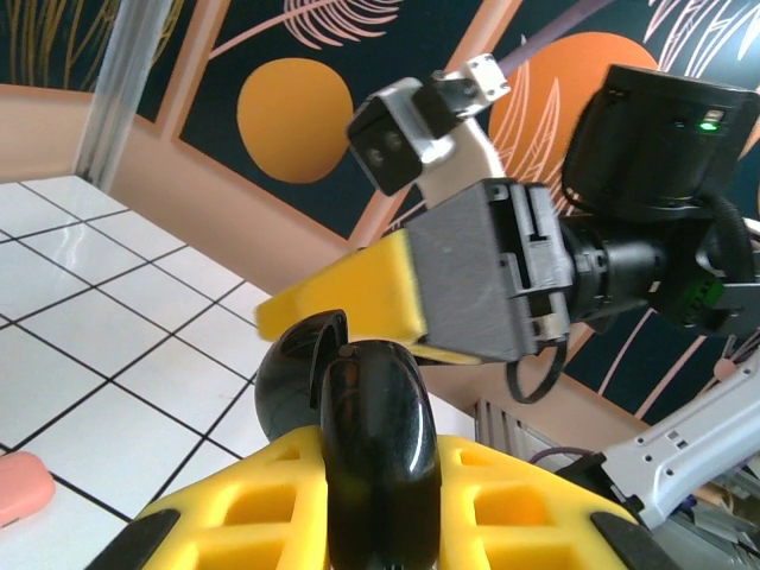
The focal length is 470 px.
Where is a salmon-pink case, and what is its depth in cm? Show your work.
Location: (27, 486)
Opposite edges: (27, 453), (27, 515)
Size in the image = 515 - 453 = 62 px
Actual size ≈ 4.0 cm
Depth = focal length · actual size / size in the image = 470 · 4.0 / 62 = 30.3 cm
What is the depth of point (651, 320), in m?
0.69
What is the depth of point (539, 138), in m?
0.64
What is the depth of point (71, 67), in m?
0.62
